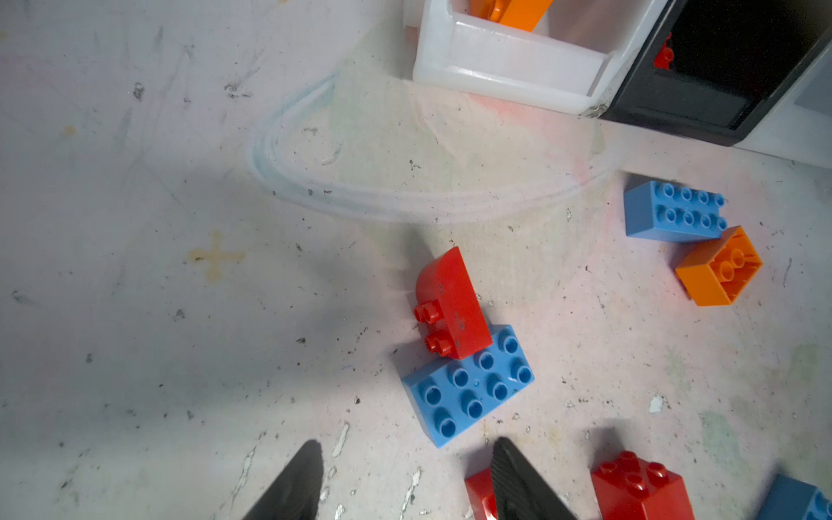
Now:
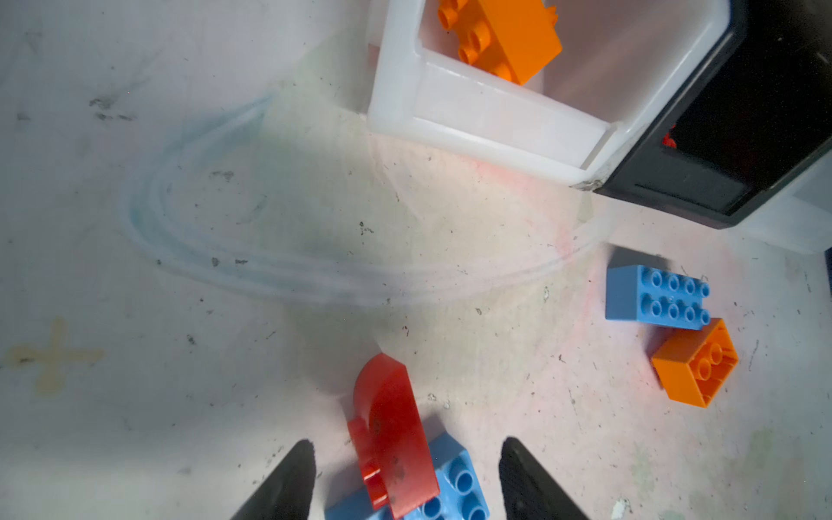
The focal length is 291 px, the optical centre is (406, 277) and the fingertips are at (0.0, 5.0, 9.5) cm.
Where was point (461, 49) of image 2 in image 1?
[482, 9]
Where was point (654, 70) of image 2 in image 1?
[638, 2]
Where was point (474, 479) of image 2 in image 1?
[519, 346]
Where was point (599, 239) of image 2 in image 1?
[613, 168]
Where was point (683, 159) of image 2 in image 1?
[678, 79]
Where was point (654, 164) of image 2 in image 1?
[651, 86]
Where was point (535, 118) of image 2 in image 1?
[543, 56]
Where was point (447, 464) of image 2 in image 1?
[496, 335]
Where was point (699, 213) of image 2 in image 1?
[705, 131]
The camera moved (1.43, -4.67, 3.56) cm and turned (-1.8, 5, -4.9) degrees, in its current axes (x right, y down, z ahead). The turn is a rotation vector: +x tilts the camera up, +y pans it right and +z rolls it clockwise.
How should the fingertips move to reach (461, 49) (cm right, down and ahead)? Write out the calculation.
Match in image 1: (482, 9)
Lens distortion: small, but non-square pixels can throw off triangulation
Depth ≈ 13.3 cm
Right of the camera ≈ 2.5 cm
Down from the camera ≈ -9.8 cm
Offset = (right, down, depth) - fingertips = (2.5, -9.8, 13.3) - (0.0, 5.0, 9.5) = (2.5, -14.8, 3.8) cm
Between the fingers? no
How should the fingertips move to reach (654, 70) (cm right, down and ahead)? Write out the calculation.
Match in image 1: (638, 2)
Lens distortion: small, but non-square pixels can throw off triangulation
Depth ≈ 12.0 cm
Right of the camera ≈ 10.2 cm
Down from the camera ≈ -8.0 cm
Offset = (right, down, depth) - fingertips = (10.2, -8.0, 12.0) - (0.0, 5.0, 9.5) = (10.2, -13.0, 2.5) cm
Between the fingers? no
